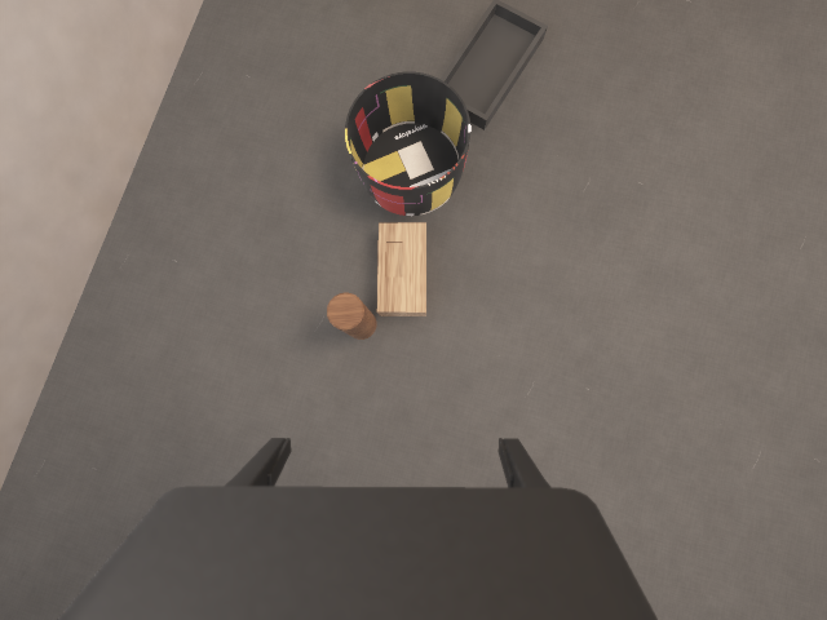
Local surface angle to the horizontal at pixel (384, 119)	85°
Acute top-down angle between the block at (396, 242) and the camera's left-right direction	90°
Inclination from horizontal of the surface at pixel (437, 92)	89°
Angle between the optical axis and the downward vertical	9°
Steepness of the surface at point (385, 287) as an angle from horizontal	0°
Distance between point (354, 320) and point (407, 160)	19 centimeters
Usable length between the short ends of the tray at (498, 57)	10 centimeters
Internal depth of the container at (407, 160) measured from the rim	7 centimeters
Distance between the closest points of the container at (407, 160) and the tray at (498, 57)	2 centimeters
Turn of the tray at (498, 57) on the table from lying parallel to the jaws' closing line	58°
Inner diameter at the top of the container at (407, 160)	10 centimeters
